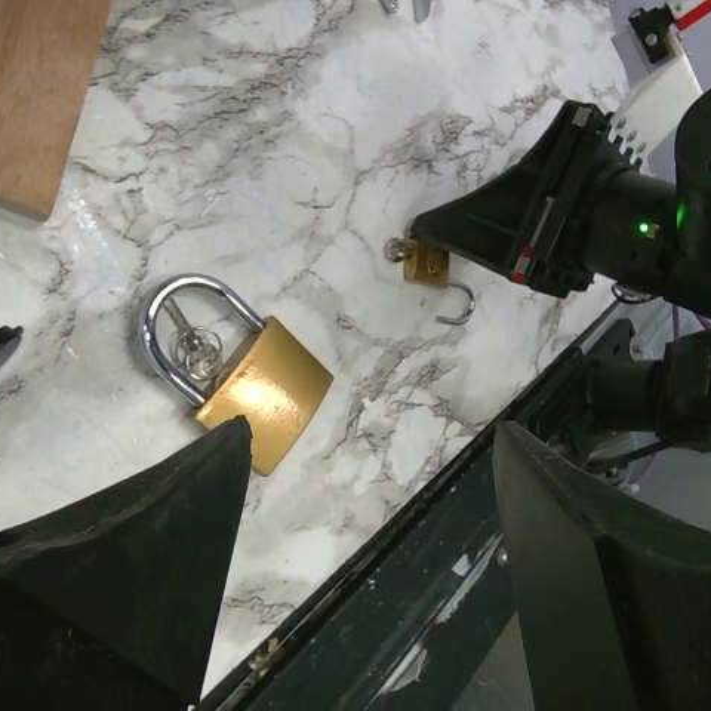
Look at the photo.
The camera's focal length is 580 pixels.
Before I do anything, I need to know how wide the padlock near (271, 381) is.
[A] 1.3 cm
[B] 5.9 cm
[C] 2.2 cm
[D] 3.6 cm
[B] 5.9 cm
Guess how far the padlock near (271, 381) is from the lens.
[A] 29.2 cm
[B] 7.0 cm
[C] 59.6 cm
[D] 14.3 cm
[A] 29.2 cm
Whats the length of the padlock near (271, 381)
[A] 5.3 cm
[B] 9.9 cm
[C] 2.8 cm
[B] 9.9 cm
